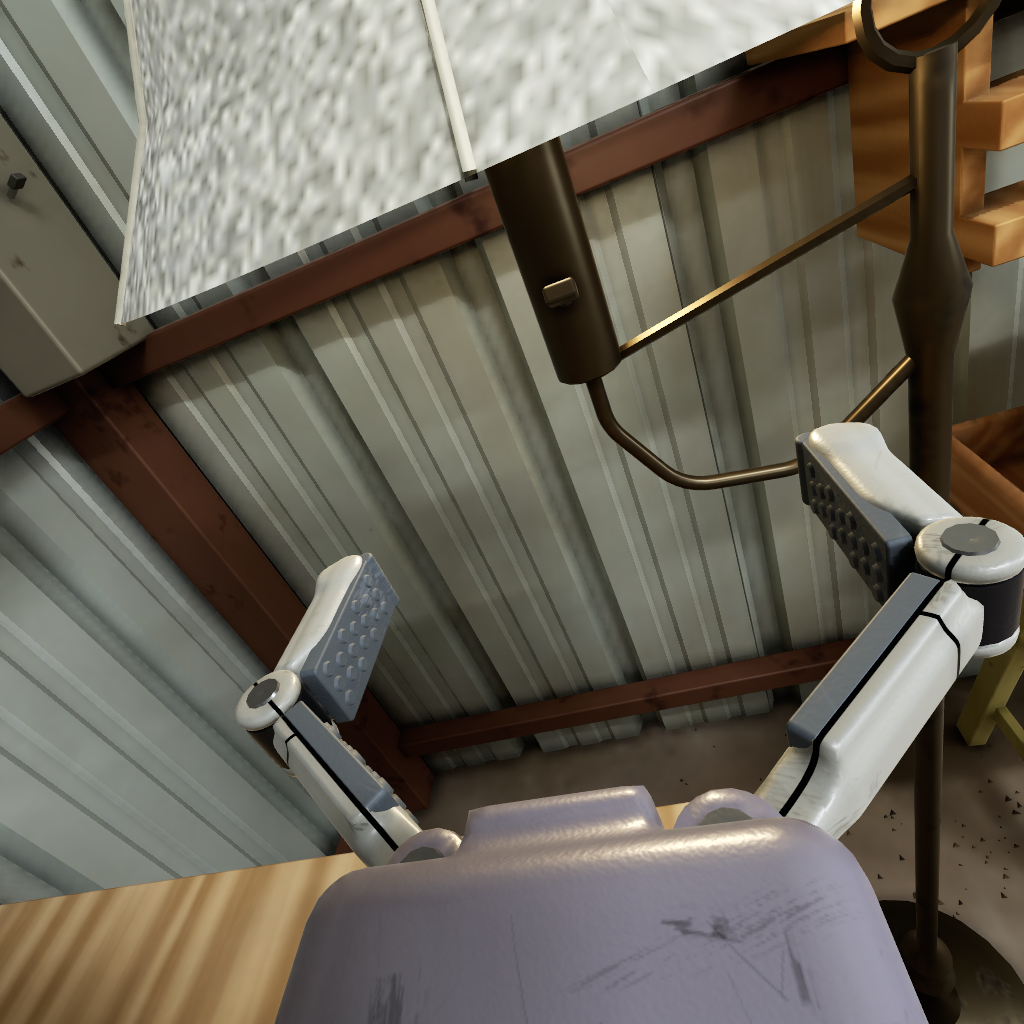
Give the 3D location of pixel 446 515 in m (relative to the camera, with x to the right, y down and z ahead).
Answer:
(-0.120, 0.006, 1.073)

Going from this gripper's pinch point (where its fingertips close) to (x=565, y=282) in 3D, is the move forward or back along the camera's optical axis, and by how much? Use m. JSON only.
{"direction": "forward", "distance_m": 0.152}

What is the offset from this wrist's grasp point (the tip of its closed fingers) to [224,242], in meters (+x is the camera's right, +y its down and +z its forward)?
(-0.088, -0.073, 0.024)

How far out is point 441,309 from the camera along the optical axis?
2.820ft

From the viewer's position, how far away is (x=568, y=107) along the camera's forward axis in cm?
12.0

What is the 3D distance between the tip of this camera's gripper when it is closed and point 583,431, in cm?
84.7

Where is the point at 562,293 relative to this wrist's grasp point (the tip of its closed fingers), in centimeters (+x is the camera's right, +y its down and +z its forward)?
(1.1, -10.8, 15.3)

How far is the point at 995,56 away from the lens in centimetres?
66.8

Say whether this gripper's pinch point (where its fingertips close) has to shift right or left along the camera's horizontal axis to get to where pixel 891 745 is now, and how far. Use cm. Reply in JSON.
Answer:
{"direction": "right", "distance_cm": 2.9}

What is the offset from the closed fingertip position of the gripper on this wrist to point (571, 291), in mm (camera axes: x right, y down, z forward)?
(15, -108, 152)

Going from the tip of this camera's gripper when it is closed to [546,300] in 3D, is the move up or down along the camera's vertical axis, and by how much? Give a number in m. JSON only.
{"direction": "up", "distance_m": 0.105}

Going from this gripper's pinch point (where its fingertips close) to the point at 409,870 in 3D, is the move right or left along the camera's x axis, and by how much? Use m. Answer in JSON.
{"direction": "left", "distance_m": 0.024}

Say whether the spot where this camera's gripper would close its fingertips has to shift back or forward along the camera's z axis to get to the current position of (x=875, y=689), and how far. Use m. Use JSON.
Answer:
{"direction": "back", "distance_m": 0.062}

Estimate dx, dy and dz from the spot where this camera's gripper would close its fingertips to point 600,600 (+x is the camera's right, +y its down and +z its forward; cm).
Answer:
(16.8, 17.9, 107.8)

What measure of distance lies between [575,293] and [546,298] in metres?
0.014

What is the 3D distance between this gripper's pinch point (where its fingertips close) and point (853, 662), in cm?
6.6

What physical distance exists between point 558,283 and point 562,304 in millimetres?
19

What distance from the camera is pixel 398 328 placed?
2.883 ft

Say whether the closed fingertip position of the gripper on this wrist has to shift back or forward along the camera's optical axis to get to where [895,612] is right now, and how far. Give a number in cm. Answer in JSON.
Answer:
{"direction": "back", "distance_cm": 5.5}

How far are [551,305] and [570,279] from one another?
1.5 centimetres
